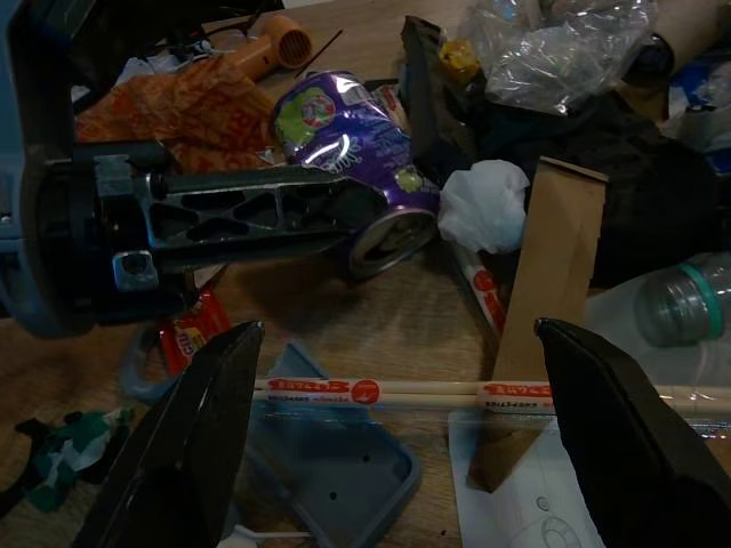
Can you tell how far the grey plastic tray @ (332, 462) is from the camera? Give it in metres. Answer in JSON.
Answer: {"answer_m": 0.173}
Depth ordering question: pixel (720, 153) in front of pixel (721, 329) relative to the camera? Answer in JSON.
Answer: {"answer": false}
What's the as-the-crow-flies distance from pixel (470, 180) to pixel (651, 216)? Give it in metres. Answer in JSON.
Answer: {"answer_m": 0.070}
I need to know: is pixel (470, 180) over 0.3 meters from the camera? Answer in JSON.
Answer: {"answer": false}
